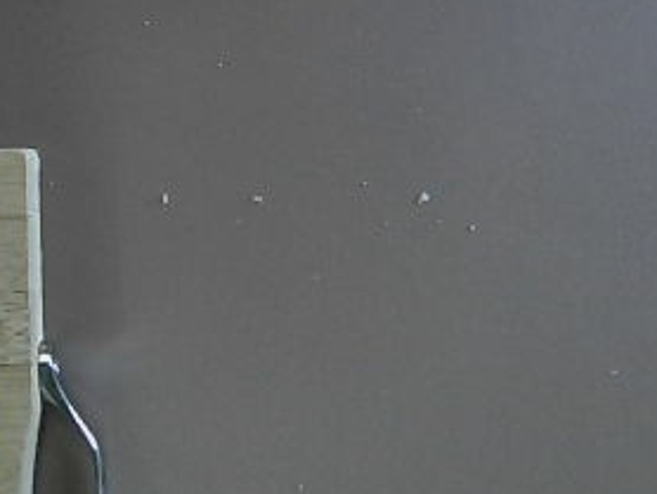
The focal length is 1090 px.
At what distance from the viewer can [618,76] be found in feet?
1.162

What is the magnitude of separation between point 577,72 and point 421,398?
0.114 metres

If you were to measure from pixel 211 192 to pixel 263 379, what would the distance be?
0.062 m

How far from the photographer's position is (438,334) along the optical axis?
357mm

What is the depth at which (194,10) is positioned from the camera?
338mm

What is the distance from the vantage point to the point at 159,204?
34.3cm

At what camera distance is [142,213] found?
34.3 cm

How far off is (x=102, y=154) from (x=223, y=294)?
59 mm

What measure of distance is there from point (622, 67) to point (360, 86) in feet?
0.272

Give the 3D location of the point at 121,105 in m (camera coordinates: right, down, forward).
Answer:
(-0.065, -0.045, 0.339)

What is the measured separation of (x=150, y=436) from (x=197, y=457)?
0.016m

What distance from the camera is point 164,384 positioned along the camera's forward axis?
0.350 m

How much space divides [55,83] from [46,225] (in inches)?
1.78

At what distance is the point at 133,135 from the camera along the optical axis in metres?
0.340

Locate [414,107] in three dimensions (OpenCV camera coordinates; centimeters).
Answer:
(2.7, -4.4, 34.9)

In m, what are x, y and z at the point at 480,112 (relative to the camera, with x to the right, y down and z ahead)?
(0.048, -0.043, 0.351)

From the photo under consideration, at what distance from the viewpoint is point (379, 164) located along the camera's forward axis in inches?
13.76

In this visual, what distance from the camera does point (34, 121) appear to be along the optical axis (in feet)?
1.104
